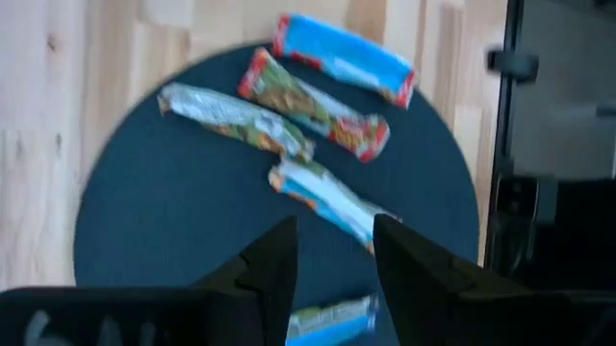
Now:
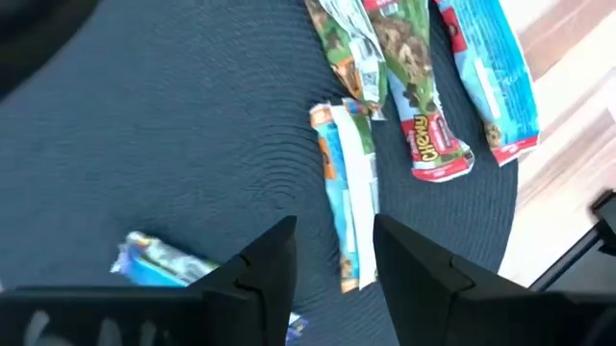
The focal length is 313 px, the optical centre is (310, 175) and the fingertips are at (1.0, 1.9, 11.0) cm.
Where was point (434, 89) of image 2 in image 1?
[326, 107]
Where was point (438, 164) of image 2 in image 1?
[369, 142]
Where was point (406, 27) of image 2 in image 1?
[278, 90]
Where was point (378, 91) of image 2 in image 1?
[296, 140]
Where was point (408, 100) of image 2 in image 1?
[317, 123]
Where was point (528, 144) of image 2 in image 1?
[412, 79]
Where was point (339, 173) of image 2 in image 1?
[317, 201]
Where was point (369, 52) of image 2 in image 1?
[270, 123]
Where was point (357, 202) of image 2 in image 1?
[342, 208]
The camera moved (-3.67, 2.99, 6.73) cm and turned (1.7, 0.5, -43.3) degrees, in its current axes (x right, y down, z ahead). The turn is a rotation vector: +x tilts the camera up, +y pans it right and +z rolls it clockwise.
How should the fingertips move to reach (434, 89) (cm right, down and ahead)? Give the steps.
Same point in image 1: (326, 107)
Lens distortion: small
Corrected for the turn = (326, 107) rotated by (-1.7, -0.5, 43.3) degrees = (362, 144)
Parallax in x = 362 - 434 = -72 px
Pixels from centre = 362 - 310 = 52 px
Depth = (focal length · move right - pixels from centre · move ahead) / parallax = (313 · (-3.67) - 52 · 6.73) / (-72) = (-1148.71 - 349.96) / (-72) = -1498.67 / (-72) = 20.8 cm
Right of the camera = (x - centre x) · depth / focal length = (434 - 310) · 20.8 / 313 = 8.2 cm
Down from the camera = (y - centre y) · depth / focal length = (89 - 175) · 20.8 / 313 = -5.7 cm
Offset = (right, down, depth) - fingertips = (8.2, -5.7, 20.8) - (1.0, 1.9, 11.0) = (7.2, -7.6, 9.8) cm
Between the fingers? no
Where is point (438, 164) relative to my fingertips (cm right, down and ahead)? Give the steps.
Same point in image 1: (369, 142)
Lens distortion: small
Corrected for the turn = (369, 142) rotated by (-1.7, -0.5, 43.3) degrees = (370, 199)
Parallax in x = 370 - 438 = -68 px
Pixels from centre = 370 - 310 = 60 px
Depth = (focal length · move right - pixels from centre · move ahead) / parallax = (313 · (-3.67) - 60 · 6.73) / (-68) = (-1148.71 - 403.8) / (-68) = -1552.51 / (-68) = 22.8 cm
Right of the camera = (x - centre x) · depth / focal length = (438 - 310) · 22.8 / 313 = 9.3 cm
Down from the camera = (y - centre y) · depth / focal length = (164 - 175) · 22.8 / 313 = -0.8 cm
Offset = (right, down, depth) - fingertips = (9.3, -0.8, 22.8) - (1.0, 1.9, 11.0) = (8.3, -2.7, 11.8) cm
Between the fingers? no
